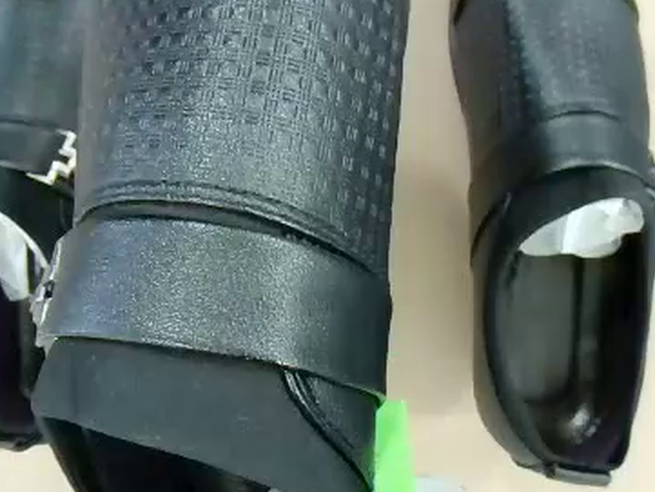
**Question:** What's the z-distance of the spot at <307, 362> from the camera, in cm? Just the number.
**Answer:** 10.4

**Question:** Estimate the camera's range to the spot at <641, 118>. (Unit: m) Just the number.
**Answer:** 0.234

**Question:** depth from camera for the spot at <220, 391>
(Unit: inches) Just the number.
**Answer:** 3.9

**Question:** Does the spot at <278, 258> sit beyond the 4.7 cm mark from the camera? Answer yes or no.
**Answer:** yes

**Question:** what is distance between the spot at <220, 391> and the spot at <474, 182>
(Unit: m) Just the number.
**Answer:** 0.180

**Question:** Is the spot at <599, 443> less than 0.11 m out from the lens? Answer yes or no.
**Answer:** no

